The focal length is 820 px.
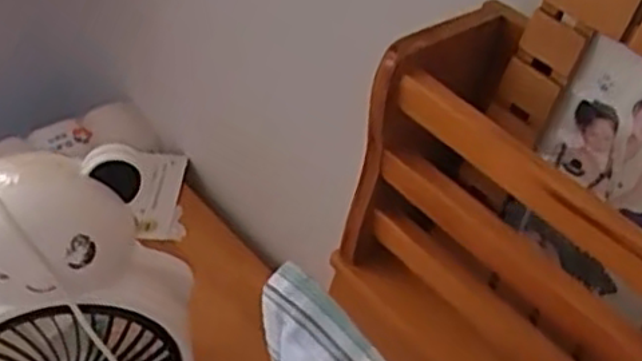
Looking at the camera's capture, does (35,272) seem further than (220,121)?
No

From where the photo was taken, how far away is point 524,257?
45.6 centimetres

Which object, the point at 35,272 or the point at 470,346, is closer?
the point at 470,346

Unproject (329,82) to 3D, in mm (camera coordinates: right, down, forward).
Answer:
(10, -105, 887)

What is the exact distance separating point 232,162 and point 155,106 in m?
0.126

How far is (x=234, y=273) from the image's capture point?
0.958m

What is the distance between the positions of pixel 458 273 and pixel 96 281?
0.284m

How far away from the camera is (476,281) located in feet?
1.675

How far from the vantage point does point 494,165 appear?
1.459 ft

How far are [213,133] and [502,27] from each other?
60.6 cm

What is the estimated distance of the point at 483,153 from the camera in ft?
1.477

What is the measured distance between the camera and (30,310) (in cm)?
64.0

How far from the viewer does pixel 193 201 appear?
1.036 m

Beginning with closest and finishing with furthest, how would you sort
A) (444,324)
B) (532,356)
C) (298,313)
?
1. (298,313)
2. (532,356)
3. (444,324)

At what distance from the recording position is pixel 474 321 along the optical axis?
1.703 feet

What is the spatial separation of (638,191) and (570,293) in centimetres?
8.2

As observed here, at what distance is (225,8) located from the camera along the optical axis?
891mm

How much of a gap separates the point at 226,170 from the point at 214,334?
0.249 metres

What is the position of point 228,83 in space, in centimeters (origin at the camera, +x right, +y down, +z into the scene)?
(-11.0, -11.6, 99.3)

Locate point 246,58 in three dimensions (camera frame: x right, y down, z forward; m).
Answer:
(-0.083, -0.138, 0.941)

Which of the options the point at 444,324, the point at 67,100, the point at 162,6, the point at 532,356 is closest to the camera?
the point at 532,356

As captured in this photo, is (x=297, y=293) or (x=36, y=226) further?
(x=36, y=226)
